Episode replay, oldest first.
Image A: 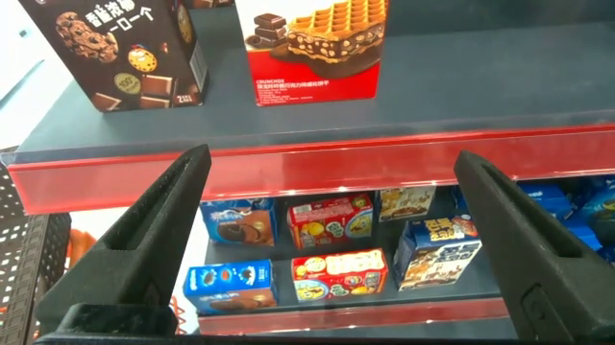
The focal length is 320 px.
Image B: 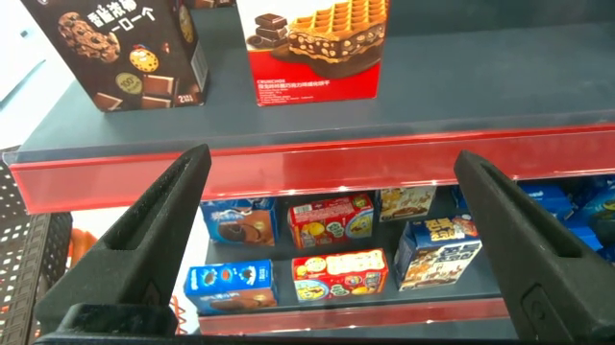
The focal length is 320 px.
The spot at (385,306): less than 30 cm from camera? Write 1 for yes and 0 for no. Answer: 0
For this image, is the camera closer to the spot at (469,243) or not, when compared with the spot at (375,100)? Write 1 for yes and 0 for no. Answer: 0
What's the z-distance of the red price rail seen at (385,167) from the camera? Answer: 23.3 cm
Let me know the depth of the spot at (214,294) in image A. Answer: 46.7 cm
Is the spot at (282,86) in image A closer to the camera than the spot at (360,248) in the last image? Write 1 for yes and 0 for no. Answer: 1
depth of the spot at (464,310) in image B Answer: 52.0 cm
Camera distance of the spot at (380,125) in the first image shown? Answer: 23.6 cm
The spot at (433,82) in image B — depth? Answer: 26.8 cm
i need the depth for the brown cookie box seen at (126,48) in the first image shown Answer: 21.1 cm
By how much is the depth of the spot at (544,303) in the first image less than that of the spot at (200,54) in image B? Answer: 17.2 cm
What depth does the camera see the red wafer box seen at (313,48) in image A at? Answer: 22.7 cm
